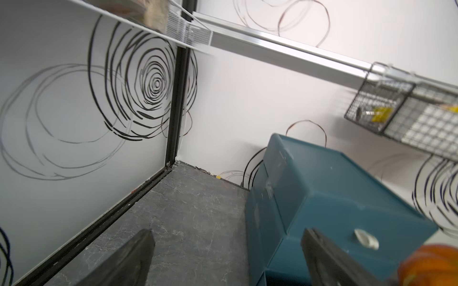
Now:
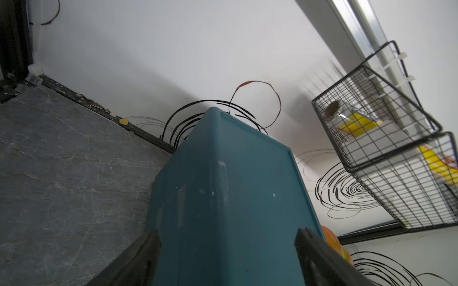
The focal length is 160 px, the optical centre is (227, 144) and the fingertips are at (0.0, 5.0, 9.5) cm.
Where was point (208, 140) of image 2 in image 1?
[275, 146]
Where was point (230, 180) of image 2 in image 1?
[293, 155]
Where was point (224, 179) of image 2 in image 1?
[289, 152]
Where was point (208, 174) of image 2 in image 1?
[280, 156]
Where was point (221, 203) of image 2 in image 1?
[291, 160]
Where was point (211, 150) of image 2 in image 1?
[278, 146]
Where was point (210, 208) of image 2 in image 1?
[286, 165]
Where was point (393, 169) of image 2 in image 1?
[420, 121]
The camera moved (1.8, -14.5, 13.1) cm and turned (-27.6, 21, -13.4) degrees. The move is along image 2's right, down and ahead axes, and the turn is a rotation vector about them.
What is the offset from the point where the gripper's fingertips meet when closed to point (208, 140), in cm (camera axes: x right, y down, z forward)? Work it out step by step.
Same point in image 1: (275, 146)
Lens distortion: small
Corrected for the turn = (275, 146) rotated by (27.6, -21, 13.4) degrees = (224, 70)
Shift in y = 70 − 140 = -70 px
Pixels from centre = 70 − 144 = -74 px
Depth = (focal length × move down − pixels from centre × move ahead) ÷ shift = (160 × (-14.5) − (-74) × 13.1) ÷ (-70) = (-2320 − (-969.4)) ÷ (-70) = -1350.6 ÷ (-70) = 19.3 cm
Right of the camera = (x − centre x) × depth ÷ focal length = (208 − 227) × 19.3 ÷ 160 = -2.3 cm
Down from the camera = (y − centre y) × depth ÷ focal length = (140 − 144) × 19.3 ÷ 160 = -0.5 cm
Offset = (right, down, depth) − fingertips = (-2.3, -0.5, 19.3) − (0.0, 5.0, 9.5) = (-2.3, -5.5, 9.8) cm
Between the fingers? no
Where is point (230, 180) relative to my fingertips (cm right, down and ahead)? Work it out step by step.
Same point in image 1: (293, 155)
Lens distortion: small
Corrected for the turn = (293, 155) rotated by (27.6, -21, 13.4) degrees = (238, 85)
Shift in y = 85 − 180 = -95 px
Pixels from centre = 85 − 144 = -59 px
Depth = (focal length × move down − pixels from centre × move ahead) ÷ shift = (160 × (-14.5) − (-59) × 13.1) ÷ (-95) = (-2320 − (-772.9)) ÷ (-95) = -1547.1 ÷ (-95) = 16.3 cm
Right of the camera ≈ 0.3 cm
Down from the camera ≈ 3.4 cm
Offset = (right, down, depth) − fingertips = (0.3, 3.4, 16.3) − (0.0, 5.0, 9.5) = (0.3, -1.6, 6.8) cm
Between the fingers? no
